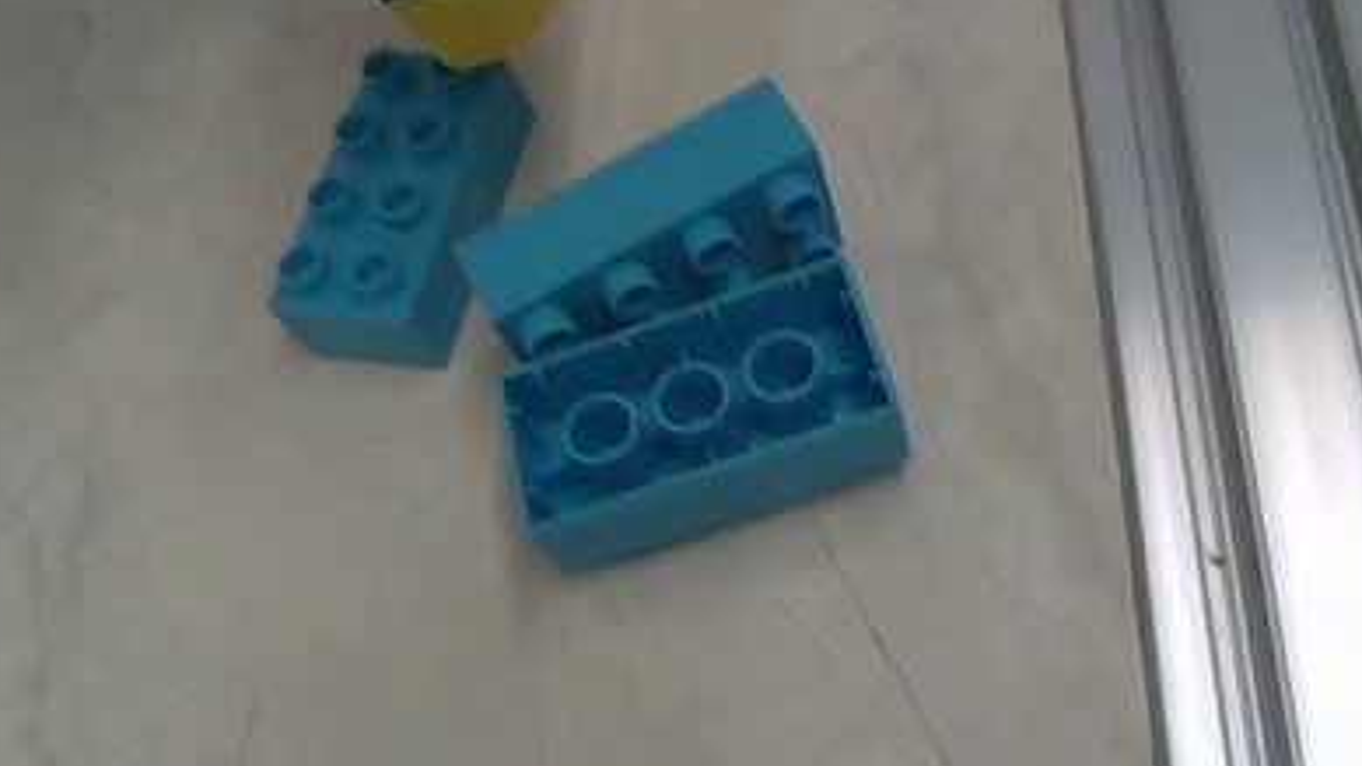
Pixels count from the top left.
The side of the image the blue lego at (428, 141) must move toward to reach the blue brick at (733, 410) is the right.
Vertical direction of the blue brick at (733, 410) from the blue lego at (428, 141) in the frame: down
